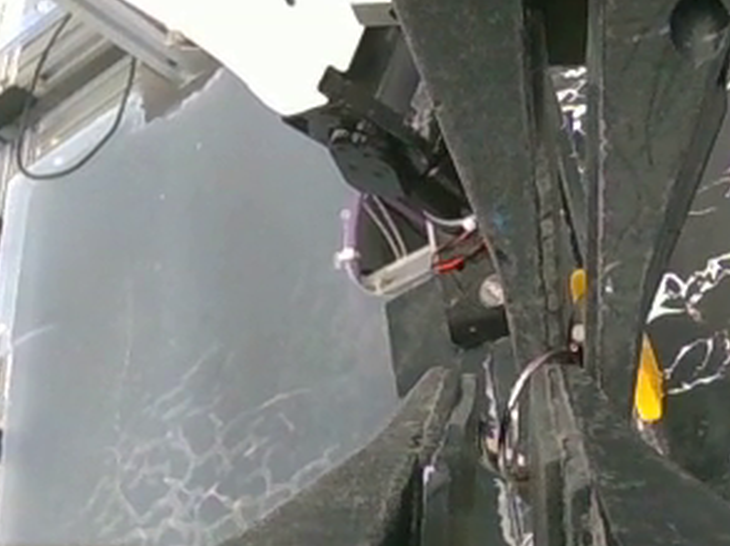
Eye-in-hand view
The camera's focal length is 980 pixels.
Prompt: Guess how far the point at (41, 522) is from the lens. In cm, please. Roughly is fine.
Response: The point at (41, 522) sits about 73 centimeters away.

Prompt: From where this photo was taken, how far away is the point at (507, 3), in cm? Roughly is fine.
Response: Close to 13 centimeters.

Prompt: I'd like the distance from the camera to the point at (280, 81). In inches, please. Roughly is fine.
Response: It's roughly 18 inches from the lens.

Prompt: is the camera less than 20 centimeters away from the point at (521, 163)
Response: Yes

